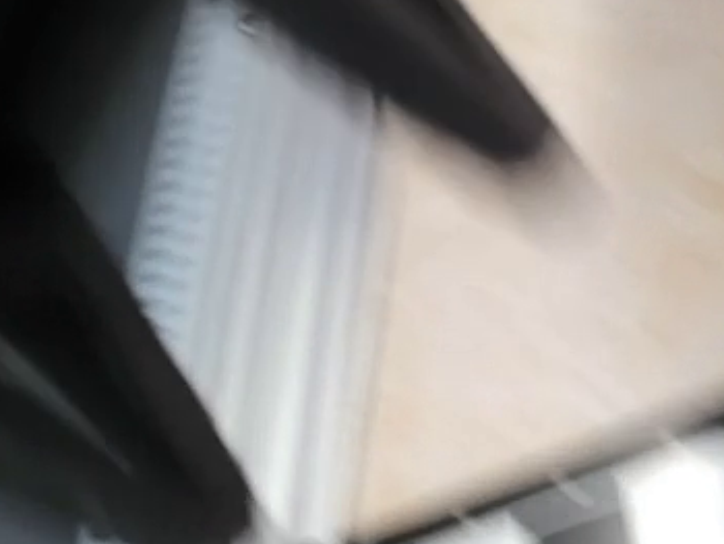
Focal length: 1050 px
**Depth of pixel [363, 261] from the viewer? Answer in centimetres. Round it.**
It's 37 centimetres away.

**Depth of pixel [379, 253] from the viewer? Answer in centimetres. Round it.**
It's 37 centimetres away.

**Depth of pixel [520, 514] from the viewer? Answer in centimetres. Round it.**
It's 28 centimetres away.

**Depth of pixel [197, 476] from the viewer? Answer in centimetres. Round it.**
It's 13 centimetres away.

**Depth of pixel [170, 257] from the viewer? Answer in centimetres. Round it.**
It's 45 centimetres away.

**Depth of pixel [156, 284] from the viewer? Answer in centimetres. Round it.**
It's 45 centimetres away.

